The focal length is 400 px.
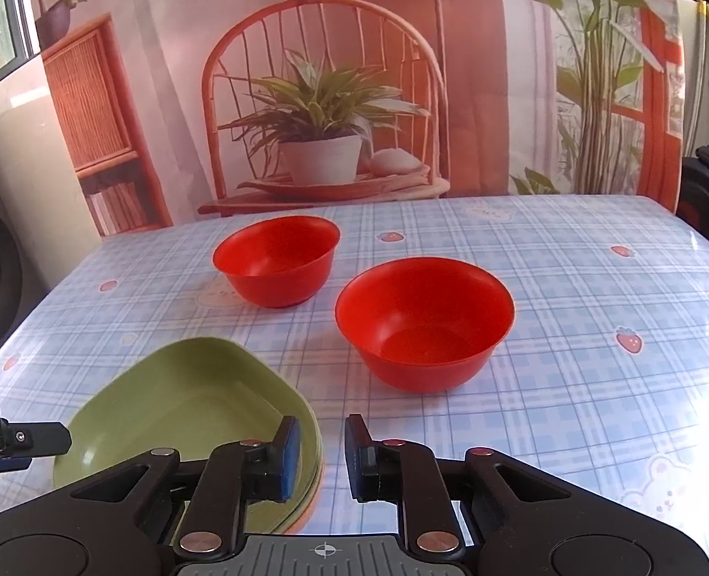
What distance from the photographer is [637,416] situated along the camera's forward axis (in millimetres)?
215

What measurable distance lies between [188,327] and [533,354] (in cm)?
30.2

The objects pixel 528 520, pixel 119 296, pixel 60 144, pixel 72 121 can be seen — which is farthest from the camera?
pixel 60 144

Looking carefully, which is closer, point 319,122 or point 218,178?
point 319,122

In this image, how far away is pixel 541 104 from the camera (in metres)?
0.61

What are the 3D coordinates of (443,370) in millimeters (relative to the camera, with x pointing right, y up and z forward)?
(50, -46, 220)

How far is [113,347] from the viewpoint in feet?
1.13

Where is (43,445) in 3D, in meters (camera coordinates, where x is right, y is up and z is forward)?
(-0.168, -0.082, 0.158)

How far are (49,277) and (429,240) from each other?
1493mm

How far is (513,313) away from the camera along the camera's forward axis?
24.4cm

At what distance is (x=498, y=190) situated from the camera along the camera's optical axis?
0.72 meters

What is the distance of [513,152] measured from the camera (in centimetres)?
66.8

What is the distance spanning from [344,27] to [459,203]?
0.34m

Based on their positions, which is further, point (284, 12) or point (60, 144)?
point (60, 144)

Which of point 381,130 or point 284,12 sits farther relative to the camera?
point 381,130

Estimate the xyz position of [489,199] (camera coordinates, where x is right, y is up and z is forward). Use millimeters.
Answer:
(192, 128, 539)

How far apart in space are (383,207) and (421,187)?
20.5 centimetres

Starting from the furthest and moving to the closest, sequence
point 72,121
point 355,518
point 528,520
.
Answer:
1. point 72,121
2. point 355,518
3. point 528,520

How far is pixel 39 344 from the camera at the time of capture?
364 millimetres

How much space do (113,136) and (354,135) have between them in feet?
1.54

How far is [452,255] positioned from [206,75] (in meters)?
0.52

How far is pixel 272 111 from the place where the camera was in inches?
25.18

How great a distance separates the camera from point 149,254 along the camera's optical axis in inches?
20.26
